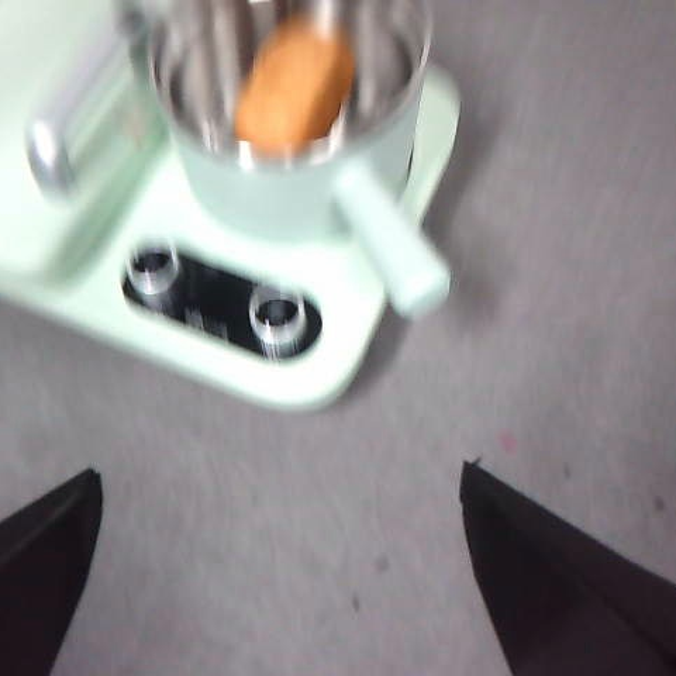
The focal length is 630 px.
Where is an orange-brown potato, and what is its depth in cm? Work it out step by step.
Position in the image: (299, 85)
Edges: (252, 71), (340, 108)
Size in the image = sqrt((340 - 252)^2 + (108 - 71)^2) = 95 px
Real size ≈ 5.4 cm
Distance from the camera = focal length * real size / size in the image = 630 * 5.4 / 95 = 35.8 cm
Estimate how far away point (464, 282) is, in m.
0.447
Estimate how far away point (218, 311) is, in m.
0.391
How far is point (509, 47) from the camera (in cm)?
53.6
